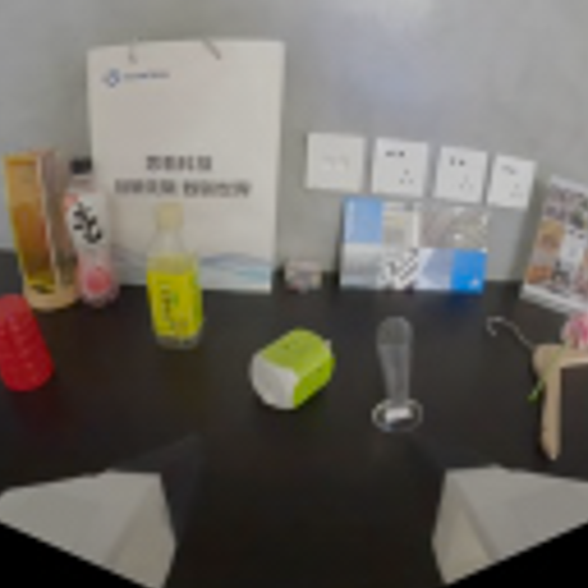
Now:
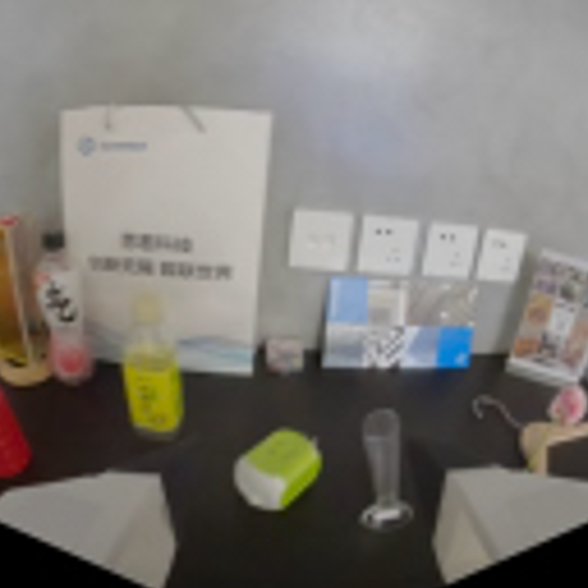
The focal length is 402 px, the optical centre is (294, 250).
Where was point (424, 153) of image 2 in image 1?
[432, 81]
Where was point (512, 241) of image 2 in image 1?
[521, 167]
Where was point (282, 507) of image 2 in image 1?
[295, 406]
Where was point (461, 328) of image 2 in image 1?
[475, 252]
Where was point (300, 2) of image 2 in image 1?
out of view
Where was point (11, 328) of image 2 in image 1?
[39, 254]
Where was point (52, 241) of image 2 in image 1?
[80, 165]
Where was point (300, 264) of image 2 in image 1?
[316, 185]
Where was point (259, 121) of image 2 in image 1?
[273, 48]
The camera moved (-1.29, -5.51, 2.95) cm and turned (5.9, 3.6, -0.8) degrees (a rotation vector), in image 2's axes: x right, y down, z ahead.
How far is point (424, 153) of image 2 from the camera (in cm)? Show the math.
In image 1: (432, 81)
Lens distortion: too large to triangulate
Depth by eye ~ 55.4 cm
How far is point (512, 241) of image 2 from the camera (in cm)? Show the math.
In image 1: (521, 167)
Lens distortion: too large to triangulate
Depth by eye ~ 58.7 cm
